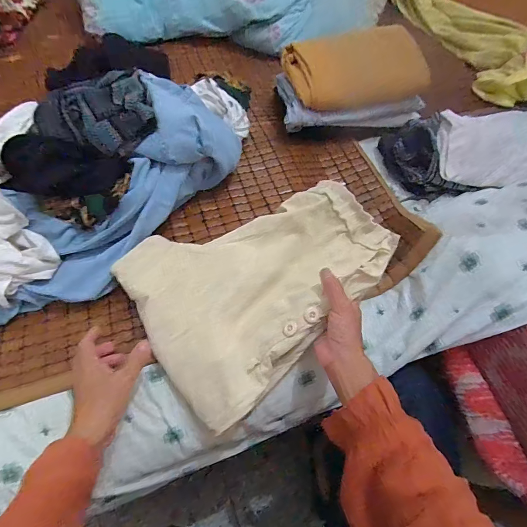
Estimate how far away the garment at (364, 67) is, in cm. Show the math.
Opposite edges: (289, 82), (424, 57)
Real size ≈ 25.8 cm
Size in the image = √((424 − 289)² + (82 − 57)²) = 137 px
Focal length ≈ 350 px
Depth = focal length × real size ÷ size in the image = 350 × 25.8 ÷ 137 = 65.9 cm
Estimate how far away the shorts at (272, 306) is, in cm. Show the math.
Opposite edges: (162, 368), (345, 185)
Real size ≈ 36.9 cm
Size in the image = √((345 − 162)² + (368 − 185)²) = 259 px
Depth = focal length × real size ÷ size in the image = 350 × 36.9 ÷ 259 = 49.9 cm
